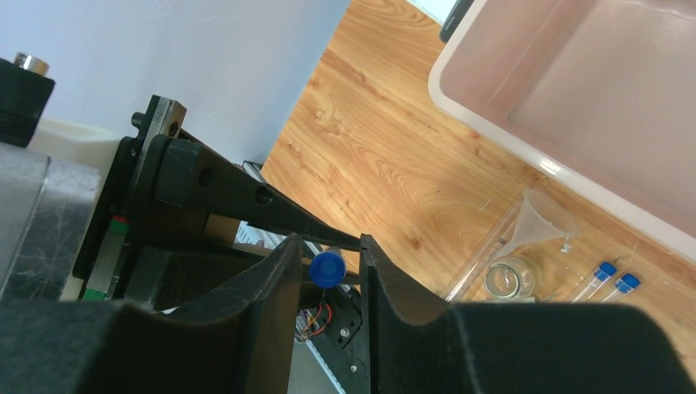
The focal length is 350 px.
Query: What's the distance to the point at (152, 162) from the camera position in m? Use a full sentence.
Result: The picture puts the point at (152, 162) at a depth of 0.119 m.
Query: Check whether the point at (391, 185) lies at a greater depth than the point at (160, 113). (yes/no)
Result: yes
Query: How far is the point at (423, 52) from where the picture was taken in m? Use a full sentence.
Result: The picture puts the point at (423, 52) at a depth of 0.495 m.
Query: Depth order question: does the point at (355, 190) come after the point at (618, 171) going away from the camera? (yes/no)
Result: yes
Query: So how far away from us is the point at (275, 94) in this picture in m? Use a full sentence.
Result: The depth of the point at (275, 94) is 0.680 m.
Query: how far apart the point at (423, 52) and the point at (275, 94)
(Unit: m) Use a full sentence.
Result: In the real scene, the point at (423, 52) and the point at (275, 94) are separated by 0.306 m, point to point.
